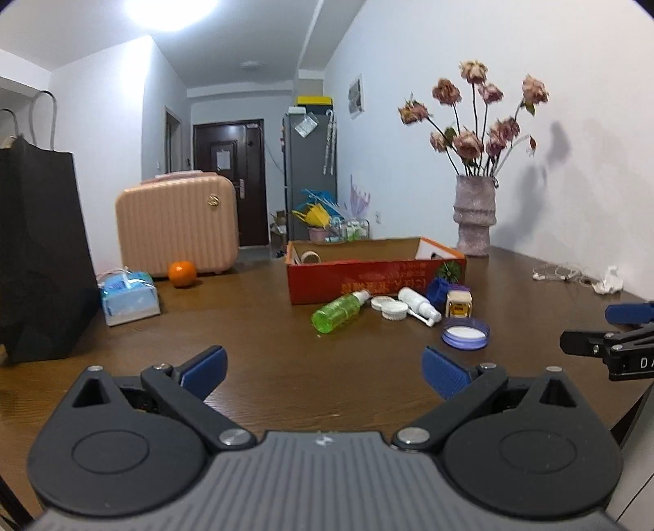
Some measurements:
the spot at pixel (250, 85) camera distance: 402.9 centimeters
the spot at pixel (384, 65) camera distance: 170.4 centimeters
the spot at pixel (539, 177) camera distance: 74.9 centimeters
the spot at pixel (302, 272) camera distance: 50.0 centimeters
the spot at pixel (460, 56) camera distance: 96.7 centimeters
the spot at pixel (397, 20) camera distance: 137.8 centimeters
